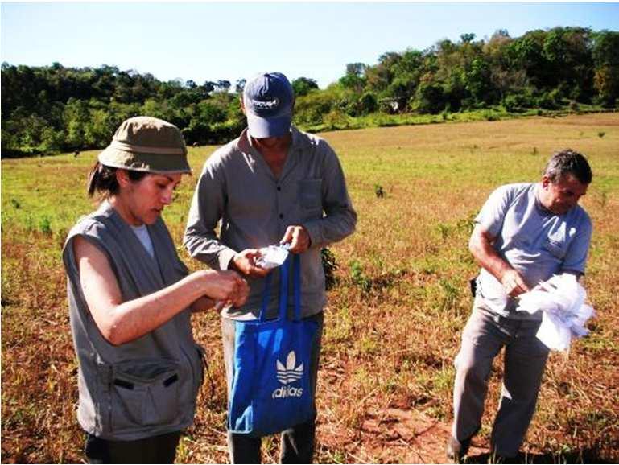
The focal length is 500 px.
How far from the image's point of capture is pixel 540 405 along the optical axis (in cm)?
399

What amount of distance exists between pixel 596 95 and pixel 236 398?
2818 inches

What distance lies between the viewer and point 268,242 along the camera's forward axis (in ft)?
8.84

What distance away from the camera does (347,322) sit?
5453mm

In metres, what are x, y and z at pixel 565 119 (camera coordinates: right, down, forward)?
(24.90, -11.00, 48.94)

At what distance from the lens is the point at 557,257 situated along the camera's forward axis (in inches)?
124

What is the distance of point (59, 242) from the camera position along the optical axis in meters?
9.35

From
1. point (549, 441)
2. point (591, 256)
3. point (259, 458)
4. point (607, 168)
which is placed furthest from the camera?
point (607, 168)

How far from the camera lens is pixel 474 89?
67.9 meters

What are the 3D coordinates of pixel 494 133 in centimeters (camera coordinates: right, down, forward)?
(1518, -815, 4125)

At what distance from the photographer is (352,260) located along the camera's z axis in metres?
7.91

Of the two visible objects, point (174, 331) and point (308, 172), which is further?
point (308, 172)

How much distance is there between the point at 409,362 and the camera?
4672 mm

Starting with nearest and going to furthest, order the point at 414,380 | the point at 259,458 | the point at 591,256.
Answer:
the point at 259,458, the point at 414,380, the point at 591,256

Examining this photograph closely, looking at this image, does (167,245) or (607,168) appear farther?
(607,168)

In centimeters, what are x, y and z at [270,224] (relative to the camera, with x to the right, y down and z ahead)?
(-21, -5, 269)

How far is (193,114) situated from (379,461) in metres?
65.4

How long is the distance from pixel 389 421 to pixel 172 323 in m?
2.44

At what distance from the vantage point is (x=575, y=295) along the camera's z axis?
2.75m

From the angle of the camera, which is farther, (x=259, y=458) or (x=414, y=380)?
(x=414, y=380)

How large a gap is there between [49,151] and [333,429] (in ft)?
159

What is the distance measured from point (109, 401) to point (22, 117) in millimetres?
64941

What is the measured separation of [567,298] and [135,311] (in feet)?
7.52
